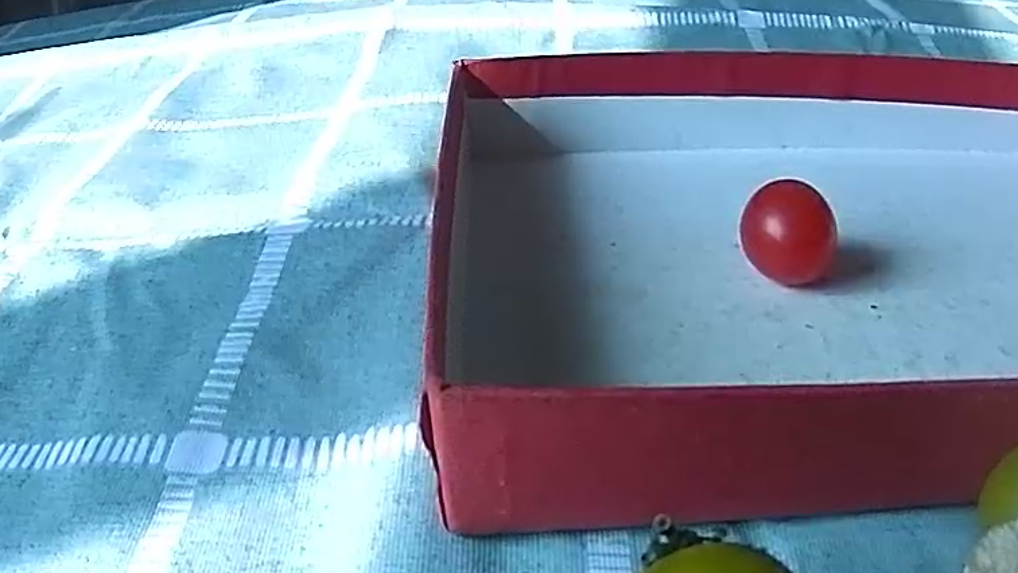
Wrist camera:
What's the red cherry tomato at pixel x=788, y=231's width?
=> That'd be about 2.5 cm.
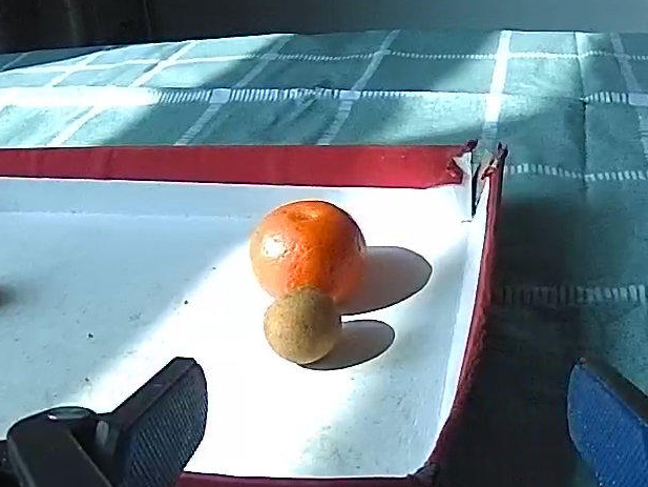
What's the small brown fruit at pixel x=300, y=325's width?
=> That'd be about 2.6 cm.
